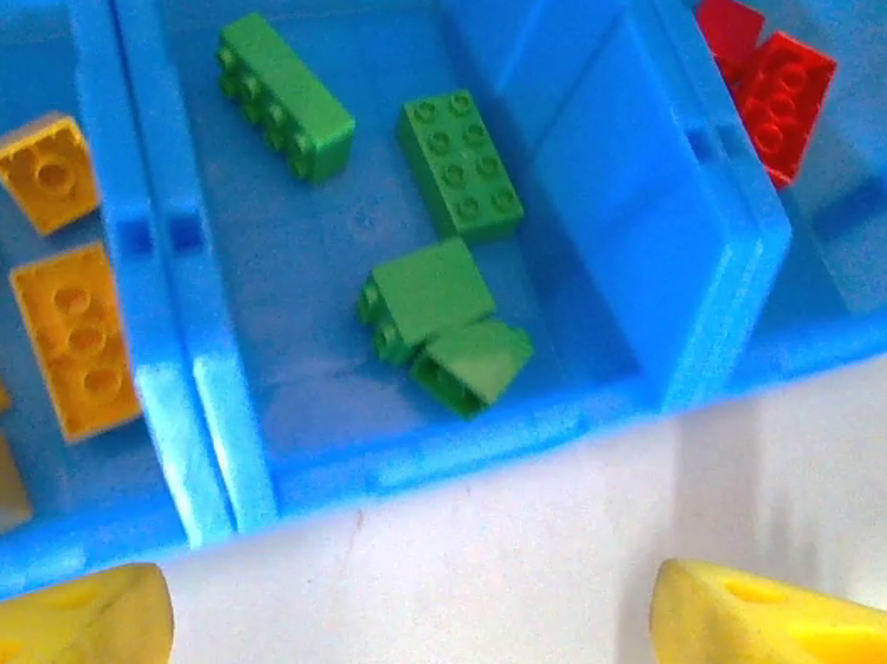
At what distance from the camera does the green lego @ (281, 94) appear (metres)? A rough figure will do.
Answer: 0.25 metres.
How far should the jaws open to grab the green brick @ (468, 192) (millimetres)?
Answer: 35 millimetres.
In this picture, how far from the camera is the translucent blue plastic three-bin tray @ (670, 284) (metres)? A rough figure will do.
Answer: 0.20 metres.
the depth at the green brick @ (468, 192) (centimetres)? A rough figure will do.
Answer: 27 centimetres.
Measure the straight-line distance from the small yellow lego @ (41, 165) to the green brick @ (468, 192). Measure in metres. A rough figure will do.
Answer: 0.16 metres.
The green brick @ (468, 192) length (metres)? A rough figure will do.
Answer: 0.06 metres.
